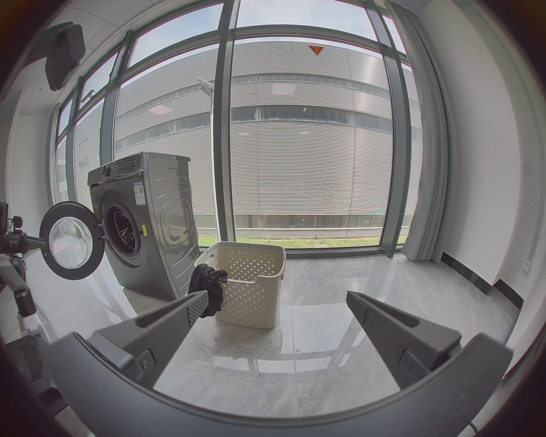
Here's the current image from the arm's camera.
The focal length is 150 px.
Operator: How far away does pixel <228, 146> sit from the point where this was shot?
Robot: 103.2 centimeters
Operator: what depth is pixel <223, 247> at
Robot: 77.6 centimeters
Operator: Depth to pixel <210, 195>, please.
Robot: 117.2 centimeters
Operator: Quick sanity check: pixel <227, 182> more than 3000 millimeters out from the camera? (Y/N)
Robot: N
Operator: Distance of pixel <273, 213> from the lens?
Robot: 121.8 centimeters
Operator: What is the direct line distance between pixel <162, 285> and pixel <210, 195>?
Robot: 76.9 centimeters
